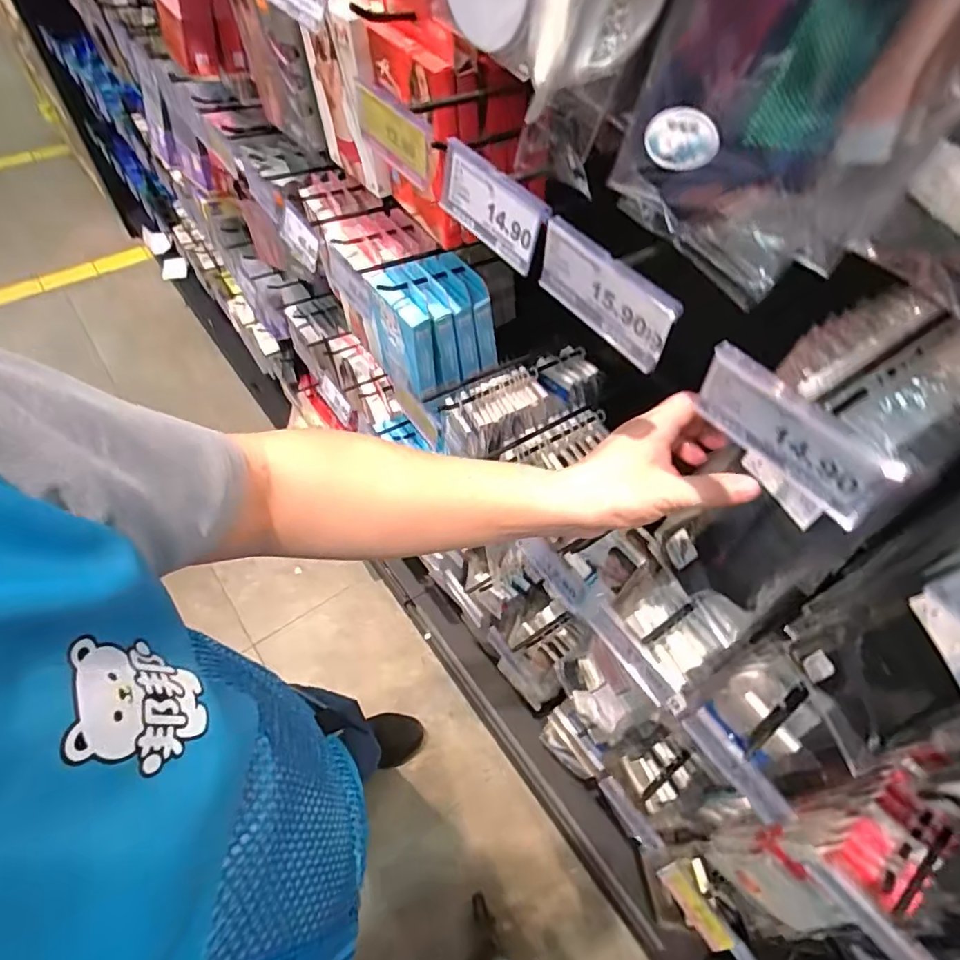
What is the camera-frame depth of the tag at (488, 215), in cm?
37.0
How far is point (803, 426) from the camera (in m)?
0.276
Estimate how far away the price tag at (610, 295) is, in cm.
33.0
